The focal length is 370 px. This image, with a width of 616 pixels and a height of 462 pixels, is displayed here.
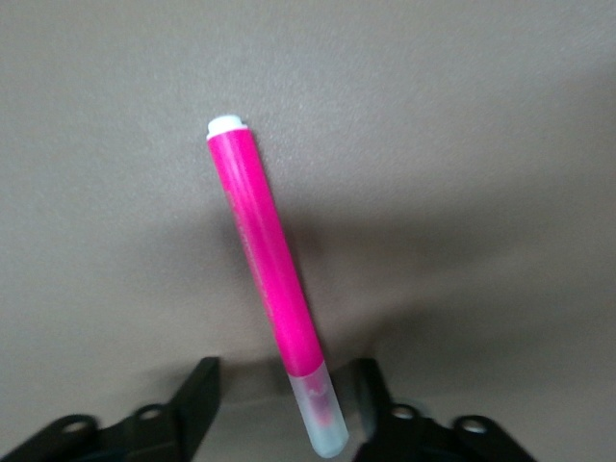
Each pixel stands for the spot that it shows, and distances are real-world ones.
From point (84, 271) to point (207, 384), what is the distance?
63 mm

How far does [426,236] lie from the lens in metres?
0.139

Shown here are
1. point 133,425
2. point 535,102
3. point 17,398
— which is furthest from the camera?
point 17,398

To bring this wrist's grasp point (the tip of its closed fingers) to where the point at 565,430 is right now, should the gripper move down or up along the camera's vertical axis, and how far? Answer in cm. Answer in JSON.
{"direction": "down", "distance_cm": 1.8}

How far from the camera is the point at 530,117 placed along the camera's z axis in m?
0.130

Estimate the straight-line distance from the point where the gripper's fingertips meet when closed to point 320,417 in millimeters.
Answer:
26

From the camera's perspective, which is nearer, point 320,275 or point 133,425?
point 133,425

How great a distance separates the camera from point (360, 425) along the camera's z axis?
15.3 cm

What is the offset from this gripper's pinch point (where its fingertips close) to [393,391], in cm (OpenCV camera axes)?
(4.4, 0.1, -1.3)

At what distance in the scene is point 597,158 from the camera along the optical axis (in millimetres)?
132

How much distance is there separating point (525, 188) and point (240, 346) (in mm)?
122

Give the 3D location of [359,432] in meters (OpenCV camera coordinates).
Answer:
(0.020, 0.082, 0.154)

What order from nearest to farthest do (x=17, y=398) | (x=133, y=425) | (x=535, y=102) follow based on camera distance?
(x=133, y=425) < (x=535, y=102) < (x=17, y=398)

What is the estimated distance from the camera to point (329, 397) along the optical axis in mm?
144

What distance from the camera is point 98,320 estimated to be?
0.144 m

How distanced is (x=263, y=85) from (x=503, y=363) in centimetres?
14.1

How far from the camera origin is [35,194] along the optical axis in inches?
5.32

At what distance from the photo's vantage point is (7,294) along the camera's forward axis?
5.60 inches

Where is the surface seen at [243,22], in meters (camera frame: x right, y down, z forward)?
(-0.023, -0.071, 0.124)

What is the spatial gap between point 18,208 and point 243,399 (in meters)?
0.112

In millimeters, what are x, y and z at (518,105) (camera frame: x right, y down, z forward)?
(72, -45, 129)

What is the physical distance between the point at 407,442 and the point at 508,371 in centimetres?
7.4

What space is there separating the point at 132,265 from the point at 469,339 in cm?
13.3

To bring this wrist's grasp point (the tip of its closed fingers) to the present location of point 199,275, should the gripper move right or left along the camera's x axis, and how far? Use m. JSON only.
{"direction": "left", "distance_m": 0.032}

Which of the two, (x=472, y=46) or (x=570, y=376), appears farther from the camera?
(x=570, y=376)

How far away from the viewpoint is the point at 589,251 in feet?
0.454
